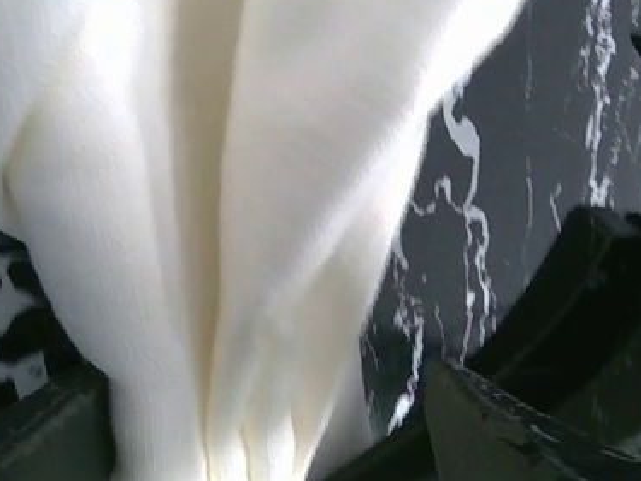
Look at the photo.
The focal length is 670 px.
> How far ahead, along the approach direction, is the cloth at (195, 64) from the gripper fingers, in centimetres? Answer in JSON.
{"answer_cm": 3.6}
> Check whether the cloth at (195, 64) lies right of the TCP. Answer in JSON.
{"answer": false}
